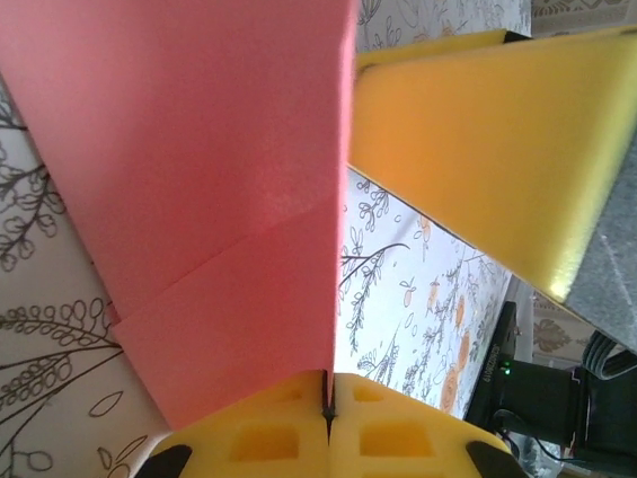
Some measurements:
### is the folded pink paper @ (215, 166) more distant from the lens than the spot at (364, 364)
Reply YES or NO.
NO

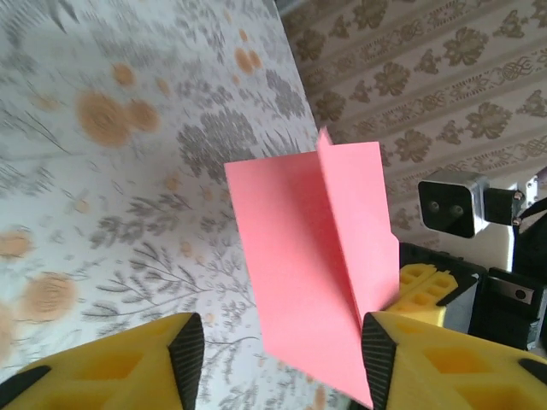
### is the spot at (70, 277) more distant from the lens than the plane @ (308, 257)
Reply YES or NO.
YES

